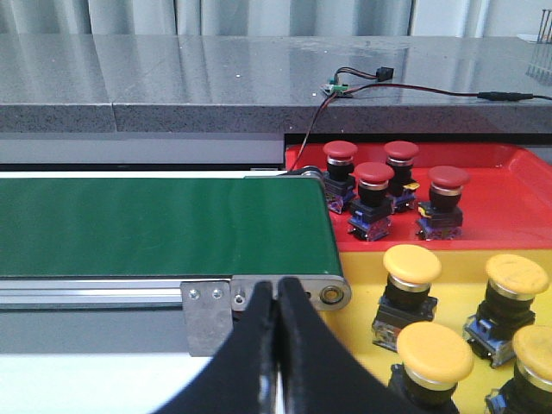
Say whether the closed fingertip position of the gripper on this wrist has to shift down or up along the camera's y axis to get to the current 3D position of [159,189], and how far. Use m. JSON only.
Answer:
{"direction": "up", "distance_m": 0.039}

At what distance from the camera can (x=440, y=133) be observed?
564 millimetres

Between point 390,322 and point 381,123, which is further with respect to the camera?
point 381,123

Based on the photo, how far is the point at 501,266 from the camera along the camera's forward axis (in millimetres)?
286

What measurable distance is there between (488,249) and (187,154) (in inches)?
15.61

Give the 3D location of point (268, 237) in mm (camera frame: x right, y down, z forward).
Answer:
(-3, 31, 327)

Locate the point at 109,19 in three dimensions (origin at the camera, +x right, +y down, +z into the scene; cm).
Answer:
(-42.5, -46.3, 111.7)

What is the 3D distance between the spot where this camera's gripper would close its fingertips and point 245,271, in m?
0.176

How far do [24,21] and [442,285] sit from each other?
1.195m

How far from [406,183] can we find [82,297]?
34.0cm

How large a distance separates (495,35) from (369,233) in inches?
38.28

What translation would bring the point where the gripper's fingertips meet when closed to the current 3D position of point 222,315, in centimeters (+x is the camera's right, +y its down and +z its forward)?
(-3.8, 5.0, 17.9)

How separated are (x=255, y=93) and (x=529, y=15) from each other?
0.916 meters

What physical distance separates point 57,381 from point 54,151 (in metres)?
0.386

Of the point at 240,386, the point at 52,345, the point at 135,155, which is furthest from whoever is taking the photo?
the point at 135,155

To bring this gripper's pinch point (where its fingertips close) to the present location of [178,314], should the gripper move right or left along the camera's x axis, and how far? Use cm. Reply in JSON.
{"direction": "left", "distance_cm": 7.1}

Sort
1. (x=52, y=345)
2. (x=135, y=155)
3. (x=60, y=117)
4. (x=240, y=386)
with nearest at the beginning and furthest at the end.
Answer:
(x=240, y=386), (x=52, y=345), (x=60, y=117), (x=135, y=155)

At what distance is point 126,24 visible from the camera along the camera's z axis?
44.76 inches

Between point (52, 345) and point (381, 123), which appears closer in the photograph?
point (52, 345)

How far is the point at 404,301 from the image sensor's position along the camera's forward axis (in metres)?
0.293

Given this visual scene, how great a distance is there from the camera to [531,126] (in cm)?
55.7

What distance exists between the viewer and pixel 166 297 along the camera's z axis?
0.290m

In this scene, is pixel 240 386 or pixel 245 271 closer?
pixel 240 386

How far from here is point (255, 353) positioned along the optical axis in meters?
0.078

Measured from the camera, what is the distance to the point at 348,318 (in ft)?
1.134

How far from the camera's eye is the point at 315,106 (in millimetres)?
547

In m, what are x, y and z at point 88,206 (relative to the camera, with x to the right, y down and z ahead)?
(-0.159, 0.008, 0.368)
